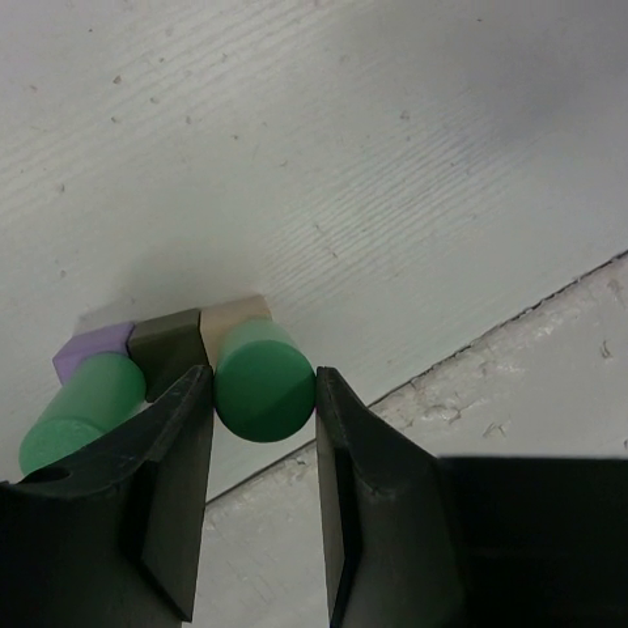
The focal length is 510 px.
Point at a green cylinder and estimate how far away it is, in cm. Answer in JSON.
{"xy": [101, 395], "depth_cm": 16.5}
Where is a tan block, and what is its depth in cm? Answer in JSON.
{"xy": [220, 319], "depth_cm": 20.9}
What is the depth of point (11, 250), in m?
0.215
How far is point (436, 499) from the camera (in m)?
0.042
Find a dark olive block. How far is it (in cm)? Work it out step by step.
Location: (165, 346)
Opposite edges: (137, 364), (203, 347)
Span in the image = √((203 - 137)² + (364 - 347)²) = 68 px
Actual span ≈ 2.7 cm
Depth = focal length × actual span / span in the image = 510 × 2.7 / 68 = 20.2 cm
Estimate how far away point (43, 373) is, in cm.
22.9
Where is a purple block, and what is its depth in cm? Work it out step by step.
Location: (110, 339)
Opposite edges: (54, 365), (131, 332)
Span in the image = √((131 - 54)² + (365 - 332)²) = 84 px
Actual span ≈ 3.2 cm
Depth = focal length × actual span / span in the image = 510 × 3.2 / 84 = 19.4 cm
